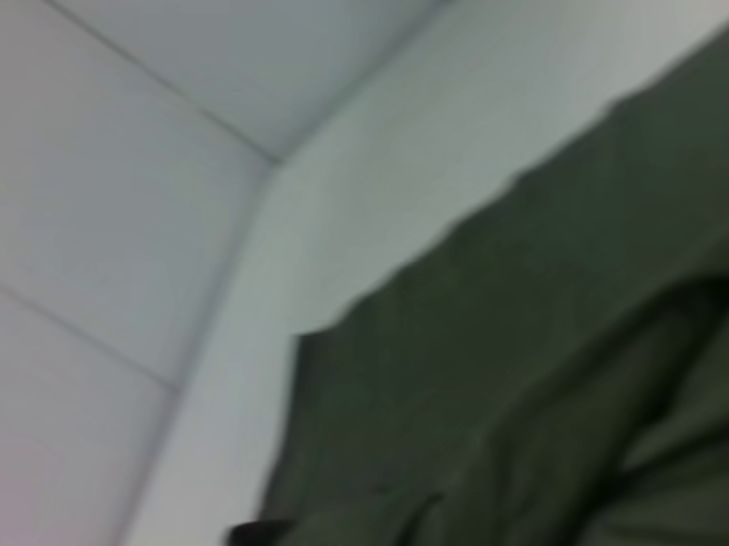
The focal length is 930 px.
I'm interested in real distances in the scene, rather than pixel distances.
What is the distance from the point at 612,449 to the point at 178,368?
0.767 meters

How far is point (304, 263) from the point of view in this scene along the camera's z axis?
3.144ft

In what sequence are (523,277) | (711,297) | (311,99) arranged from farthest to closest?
(311,99), (523,277), (711,297)

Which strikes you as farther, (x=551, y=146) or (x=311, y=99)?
(x=311, y=99)

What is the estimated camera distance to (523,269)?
0.573 metres

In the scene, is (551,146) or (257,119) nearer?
(551,146)

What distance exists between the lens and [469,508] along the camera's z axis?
472 millimetres

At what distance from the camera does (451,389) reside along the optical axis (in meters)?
0.570

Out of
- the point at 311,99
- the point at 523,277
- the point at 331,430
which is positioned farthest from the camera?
the point at 311,99

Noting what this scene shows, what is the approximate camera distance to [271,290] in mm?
1002

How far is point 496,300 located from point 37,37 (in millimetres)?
803

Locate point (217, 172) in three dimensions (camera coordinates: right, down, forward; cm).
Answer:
(-19.6, -13.4, 124.1)

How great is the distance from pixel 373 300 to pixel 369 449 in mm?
159

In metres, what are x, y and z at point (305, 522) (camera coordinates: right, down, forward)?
(-0.039, 0.167, 0.634)

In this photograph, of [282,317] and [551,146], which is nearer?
[551,146]

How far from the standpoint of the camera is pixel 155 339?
109.7 centimetres

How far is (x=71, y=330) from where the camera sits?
104.3 cm

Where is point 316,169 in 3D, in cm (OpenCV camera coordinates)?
(-5.8, -12.5, 112.4)

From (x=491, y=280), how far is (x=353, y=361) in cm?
15.7

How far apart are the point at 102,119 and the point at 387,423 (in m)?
0.708

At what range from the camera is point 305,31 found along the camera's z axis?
3.643ft

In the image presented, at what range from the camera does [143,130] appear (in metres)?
1.191

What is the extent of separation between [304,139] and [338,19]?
211 mm
